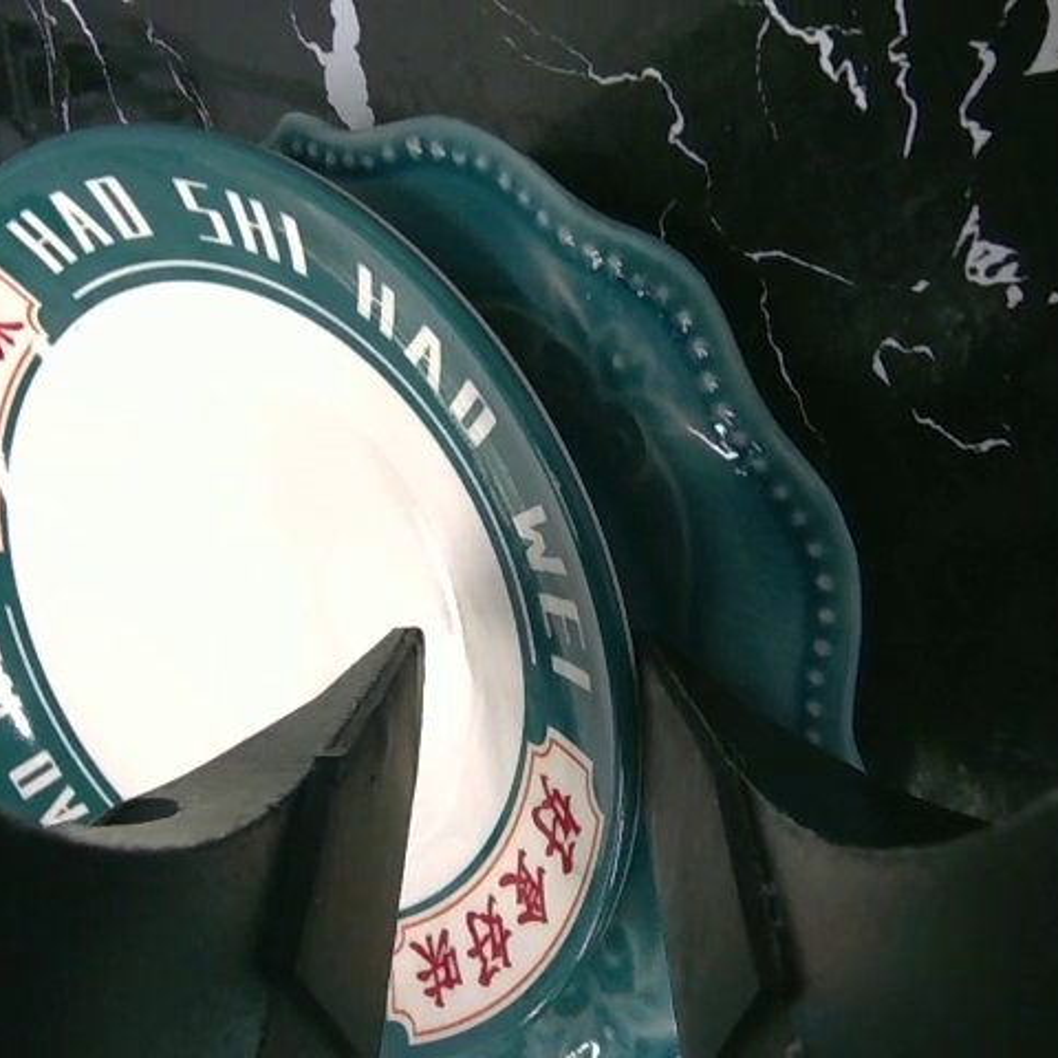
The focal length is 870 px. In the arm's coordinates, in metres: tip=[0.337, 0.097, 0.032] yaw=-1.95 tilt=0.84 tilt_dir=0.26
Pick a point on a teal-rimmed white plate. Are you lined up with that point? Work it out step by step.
Teal-rimmed white plate: at (210, 441)
Spot straight below the gripper: (525, 650)
Error right in the image ≈ -0.083 m
Error up in the image ≈ 0.032 m
Image right, in the arm's axes = (cos(yaw), sin(yaw)) = (cos(-1.95), sin(-1.95)) = (-0.370, -0.929)
Image up, in the arm's axes = (-sin(yaw), cos(yaw)) = (0.929, -0.370)
Move = error right * image right + error up * image up = -0.083 * (-0.370, -0.929) + 0.032 * (0.929, -0.370) = (0.060, 0.065) m
New position = tip + move = (0.337, 0.097) + (0.060, 0.065) = (0.397, 0.162) m
Length of the move = sqrt(0.060^2 + 0.065^2) = 0.088 m
Lined up (within 0.02 m)? 0.088 >= 0.02, so no
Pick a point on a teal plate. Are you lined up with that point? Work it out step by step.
Teal plate: at (726, 530)
Spot straight below the gripper: (525, 650)
Error right in the image ≈ 0.035 m
Error up in the image ≈ 0.025 m
Image right, in the arm's axes = (cos(yaw), sin(yaw)) = (cos(-1.95), sin(-1.95)) = (-0.370, -0.929)
Image up, in the arm's axes = (-sin(yaw), cos(yaw)) = (0.929, -0.370)
Move = error right * image right + error up * image up = 0.035 * (-0.370, -0.929) + 0.025 * (0.929, -0.370) = (0.010, -0.042) m
New position = tip + move = (0.337, 0.097) + (0.010, -0.042) = (0.347, 0.055) m
Length of the move = sqrt(0.010^2 + (-0.042)^2) = 0.043 m
Lined up (within 0.02 m)? 0.043 >= 0.02, so no
